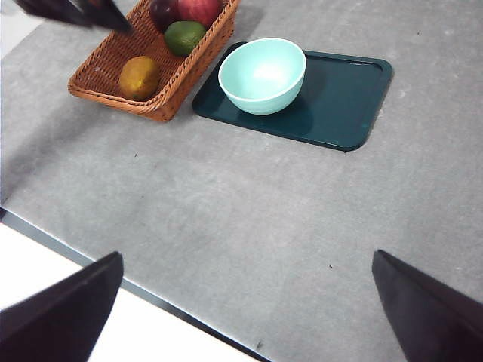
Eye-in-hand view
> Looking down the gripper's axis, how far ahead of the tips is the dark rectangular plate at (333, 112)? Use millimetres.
361 millimetres
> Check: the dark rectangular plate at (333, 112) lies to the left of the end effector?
no
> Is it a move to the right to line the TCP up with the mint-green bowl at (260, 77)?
yes
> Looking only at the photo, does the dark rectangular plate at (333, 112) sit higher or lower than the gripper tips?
higher
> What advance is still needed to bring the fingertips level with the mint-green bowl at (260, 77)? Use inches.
17.1 inches
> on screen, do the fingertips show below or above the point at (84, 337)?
above
